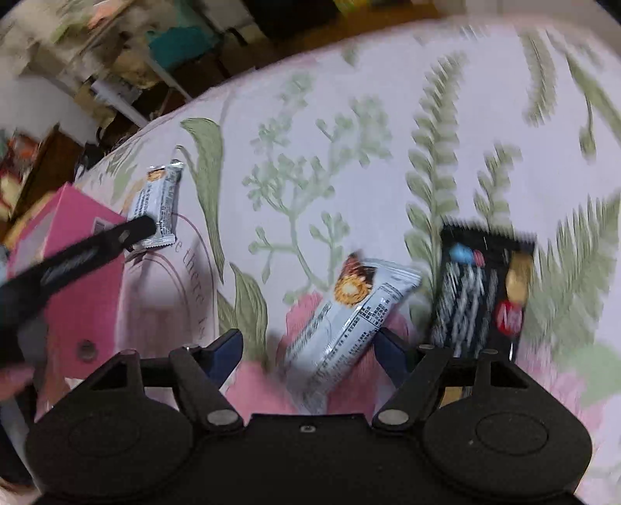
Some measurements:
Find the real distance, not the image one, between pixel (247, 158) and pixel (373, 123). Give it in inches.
4.7 in
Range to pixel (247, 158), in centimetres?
25.4 cm
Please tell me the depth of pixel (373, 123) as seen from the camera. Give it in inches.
8.2 in
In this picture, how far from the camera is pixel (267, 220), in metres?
0.219 m
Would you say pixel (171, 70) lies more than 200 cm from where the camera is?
no
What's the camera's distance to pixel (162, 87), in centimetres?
117.2 cm
